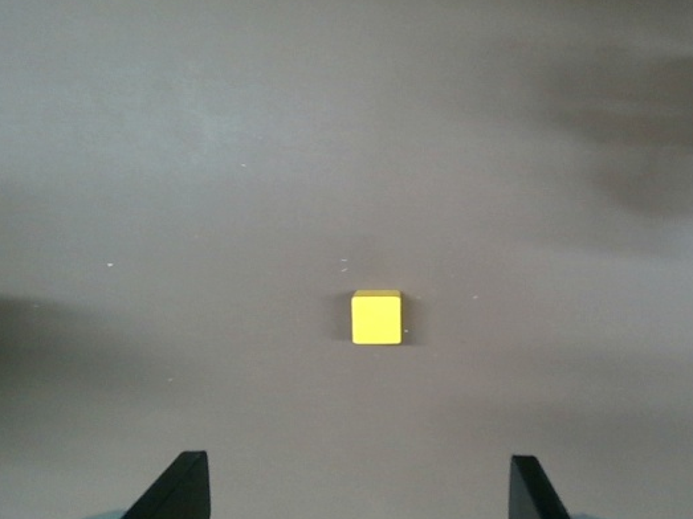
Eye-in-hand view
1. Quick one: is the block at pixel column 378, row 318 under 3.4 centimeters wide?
no
